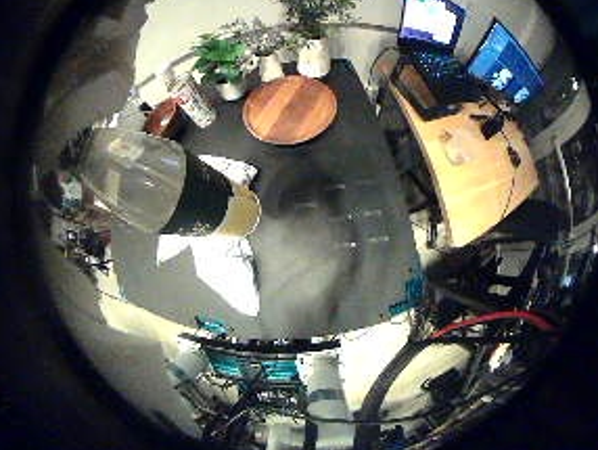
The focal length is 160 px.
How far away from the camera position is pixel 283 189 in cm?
36.5

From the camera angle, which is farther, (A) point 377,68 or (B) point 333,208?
(A) point 377,68

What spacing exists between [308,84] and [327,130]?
163 mm

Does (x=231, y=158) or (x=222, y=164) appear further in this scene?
(x=231, y=158)

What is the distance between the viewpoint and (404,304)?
13.25 inches

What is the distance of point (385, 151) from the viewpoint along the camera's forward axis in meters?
0.340

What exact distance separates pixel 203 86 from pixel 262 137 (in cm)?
46.4

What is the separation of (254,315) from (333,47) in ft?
3.030

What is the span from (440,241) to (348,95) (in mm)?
1351

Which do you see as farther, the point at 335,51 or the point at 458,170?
the point at 335,51

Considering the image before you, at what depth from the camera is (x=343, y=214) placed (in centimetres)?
34.8

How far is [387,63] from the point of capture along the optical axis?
353 millimetres

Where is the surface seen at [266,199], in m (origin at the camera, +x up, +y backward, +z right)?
(0.057, -0.368, -0.078)

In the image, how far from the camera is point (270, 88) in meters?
0.344

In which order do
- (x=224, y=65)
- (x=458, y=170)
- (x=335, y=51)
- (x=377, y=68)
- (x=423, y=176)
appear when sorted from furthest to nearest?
(x=423, y=176)
(x=377, y=68)
(x=335, y=51)
(x=458, y=170)
(x=224, y=65)

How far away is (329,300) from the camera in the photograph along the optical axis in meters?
0.346

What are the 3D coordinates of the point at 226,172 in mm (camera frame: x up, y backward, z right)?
(109, -324, -165)

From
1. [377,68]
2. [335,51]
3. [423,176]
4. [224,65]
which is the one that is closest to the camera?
[224,65]

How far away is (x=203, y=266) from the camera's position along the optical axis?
1.173ft

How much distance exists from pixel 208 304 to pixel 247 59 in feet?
2.106

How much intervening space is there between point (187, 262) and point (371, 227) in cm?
48.2

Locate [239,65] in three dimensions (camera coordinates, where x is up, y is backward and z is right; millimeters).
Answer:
(376, -247, -167)

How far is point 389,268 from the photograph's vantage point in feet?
1.093
